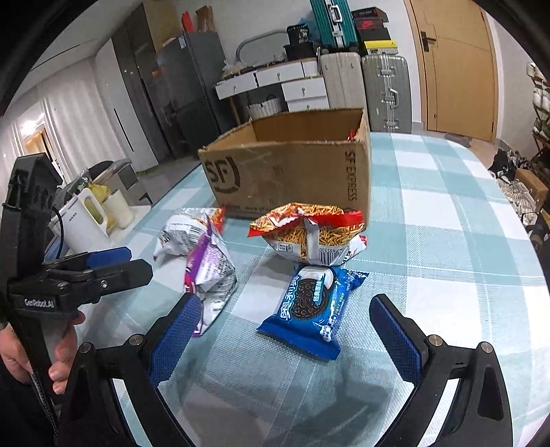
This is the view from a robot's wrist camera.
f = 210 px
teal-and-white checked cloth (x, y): (446, 241)
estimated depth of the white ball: no white ball visible
